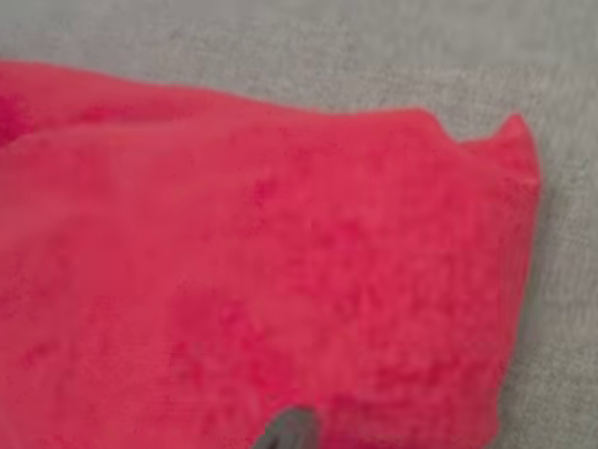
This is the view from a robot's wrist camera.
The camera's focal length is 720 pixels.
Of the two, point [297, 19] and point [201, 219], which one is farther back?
point [297, 19]

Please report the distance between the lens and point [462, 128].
165 millimetres

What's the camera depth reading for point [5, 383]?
142 millimetres

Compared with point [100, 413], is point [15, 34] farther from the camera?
yes

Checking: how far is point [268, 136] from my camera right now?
138 millimetres

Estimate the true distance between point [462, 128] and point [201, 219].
65 millimetres

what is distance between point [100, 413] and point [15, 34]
172 millimetres

